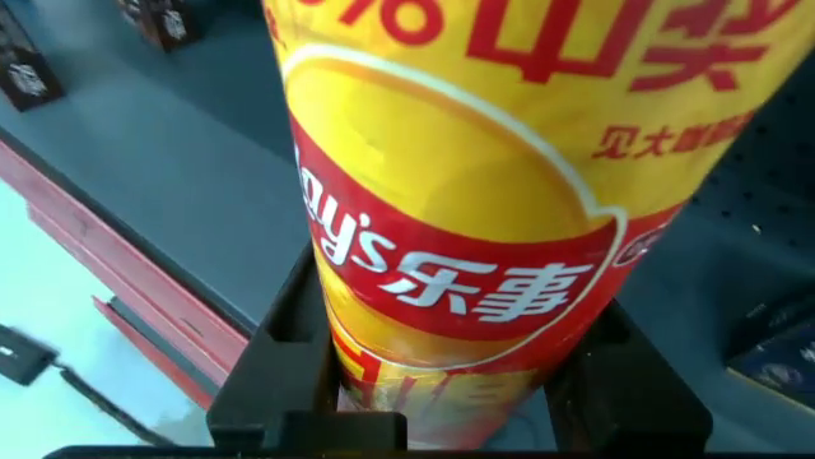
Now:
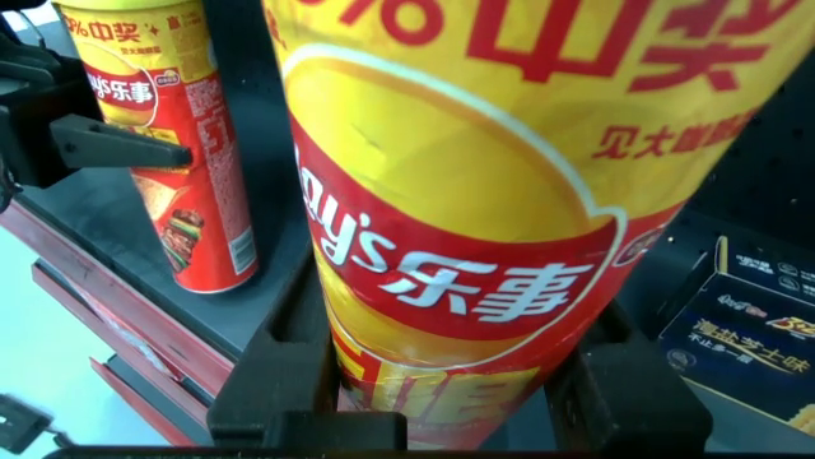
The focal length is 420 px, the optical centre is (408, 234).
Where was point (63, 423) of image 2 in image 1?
[68, 357]
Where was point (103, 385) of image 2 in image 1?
[106, 323]
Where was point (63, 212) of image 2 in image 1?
[54, 154]
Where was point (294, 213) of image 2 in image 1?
hidden
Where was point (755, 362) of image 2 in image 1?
out of view
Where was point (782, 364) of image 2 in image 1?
out of view
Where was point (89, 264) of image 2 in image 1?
[88, 219]
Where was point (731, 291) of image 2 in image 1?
out of view
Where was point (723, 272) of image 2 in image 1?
out of view
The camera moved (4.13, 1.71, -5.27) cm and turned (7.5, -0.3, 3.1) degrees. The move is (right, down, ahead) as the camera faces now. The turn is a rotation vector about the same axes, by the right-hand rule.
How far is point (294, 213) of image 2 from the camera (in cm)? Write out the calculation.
Match in image 1: hidden, so can't triangulate
Estimated depth ≈ 42.7 cm
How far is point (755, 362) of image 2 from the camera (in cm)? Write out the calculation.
Match in image 1: out of view, so can't triangulate
Estimated depth ≈ 27.2 cm
